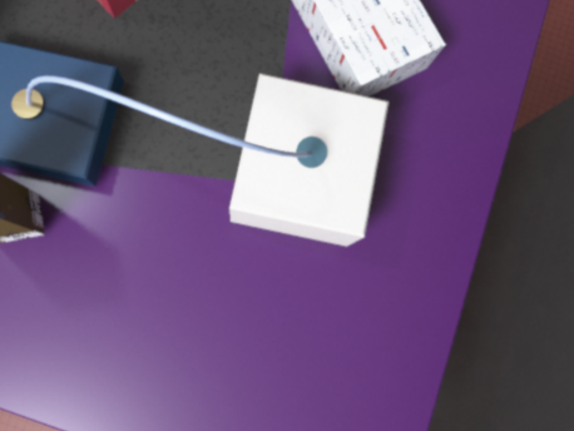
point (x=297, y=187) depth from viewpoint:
18.0 in
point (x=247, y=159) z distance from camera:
18.0 in
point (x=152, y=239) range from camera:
20.5 in
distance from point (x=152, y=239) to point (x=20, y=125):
5.7 in
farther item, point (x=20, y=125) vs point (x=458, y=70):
point (x=458, y=70)
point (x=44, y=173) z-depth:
19.8 in
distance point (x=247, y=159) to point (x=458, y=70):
9.5 in
